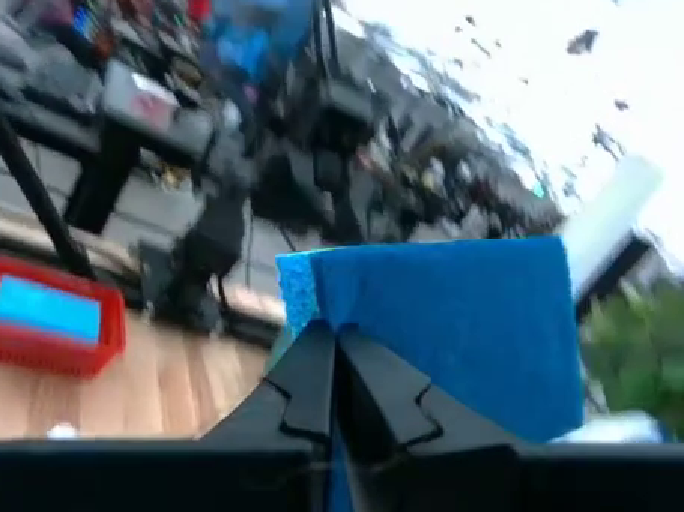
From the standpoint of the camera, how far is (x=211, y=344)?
0.706 meters

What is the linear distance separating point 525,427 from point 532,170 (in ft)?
17.884

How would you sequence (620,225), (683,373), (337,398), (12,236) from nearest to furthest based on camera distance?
(337,398), (683,373), (12,236), (620,225)

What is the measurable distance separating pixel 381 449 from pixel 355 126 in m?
0.342

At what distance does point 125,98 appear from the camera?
3.138ft

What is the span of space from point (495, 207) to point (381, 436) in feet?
18.473

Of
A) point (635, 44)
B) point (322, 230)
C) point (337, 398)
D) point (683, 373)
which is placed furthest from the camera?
point (635, 44)

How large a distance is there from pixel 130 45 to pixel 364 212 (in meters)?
3.853

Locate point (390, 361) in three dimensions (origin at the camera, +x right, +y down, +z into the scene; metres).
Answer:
(0.008, 0.018, 0.084)

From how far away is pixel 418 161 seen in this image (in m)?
5.032

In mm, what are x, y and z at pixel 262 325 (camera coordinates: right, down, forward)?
(-136, 117, 813)

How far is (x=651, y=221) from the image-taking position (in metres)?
5.132

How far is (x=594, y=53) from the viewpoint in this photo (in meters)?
4.307

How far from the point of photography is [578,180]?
522.8cm

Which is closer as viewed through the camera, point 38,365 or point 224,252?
point 38,365

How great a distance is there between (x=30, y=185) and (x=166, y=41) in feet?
11.835

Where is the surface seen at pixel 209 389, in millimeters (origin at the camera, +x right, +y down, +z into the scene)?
(-172, 173, 616)

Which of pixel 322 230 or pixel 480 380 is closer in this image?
pixel 480 380

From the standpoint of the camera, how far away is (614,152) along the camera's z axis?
5.054 meters

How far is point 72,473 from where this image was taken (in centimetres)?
3.3

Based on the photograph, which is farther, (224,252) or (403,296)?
(224,252)

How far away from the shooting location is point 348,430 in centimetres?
8.9

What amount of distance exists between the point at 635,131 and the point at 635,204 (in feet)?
2.631
